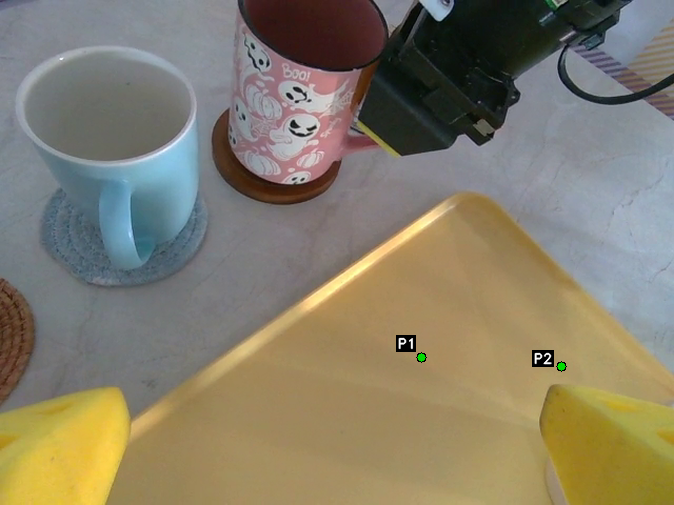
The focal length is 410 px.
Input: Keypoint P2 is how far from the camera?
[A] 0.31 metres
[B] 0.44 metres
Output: A
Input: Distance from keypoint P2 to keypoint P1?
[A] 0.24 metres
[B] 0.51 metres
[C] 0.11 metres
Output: C
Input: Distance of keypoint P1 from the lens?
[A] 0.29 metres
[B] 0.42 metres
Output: A
